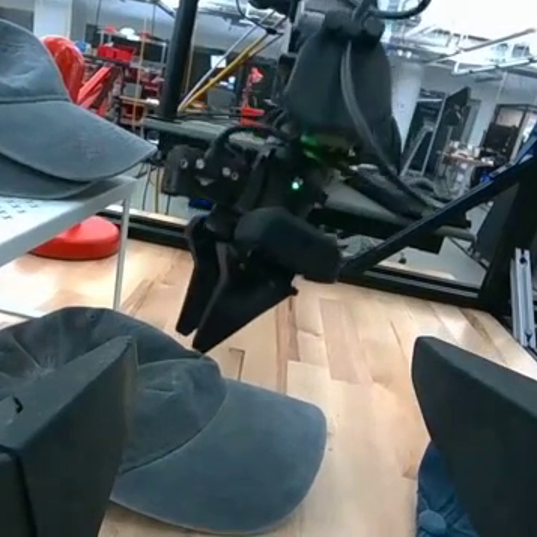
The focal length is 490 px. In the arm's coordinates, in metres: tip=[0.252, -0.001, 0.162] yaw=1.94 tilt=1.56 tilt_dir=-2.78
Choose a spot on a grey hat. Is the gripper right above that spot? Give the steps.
Grey hat: pixel (226, 438)
Where the gripper would land: below the image
Gap right in the image ≈ 0.012 m
Gap up in the image ≈ 0.159 m
Image right, in the arm's axes = (cos(yaw), sin(yaw)) = (cos(1.94), sin(1.94)) = (-0.361, 0.933)
Image up, in the arm's axes = (-sin(yaw), cos(yaw)) = (-0.933, -0.361)
Move = gap right × image right + gap up × image up = 0.012 × (-0.361, 0.933) + 0.159 × (-0.933, -0.361) = (-0.153, -0.046) m
New position = tip + move = (0.252, -0.001) + (-0.153, -0.046) = (0.099, -0.047) m
Length of the move = √((-0.153)² + (-0.046)²) = 0.160 m
Lined up (within 0.02 m)? 0.160 ≥ 0.02, so no
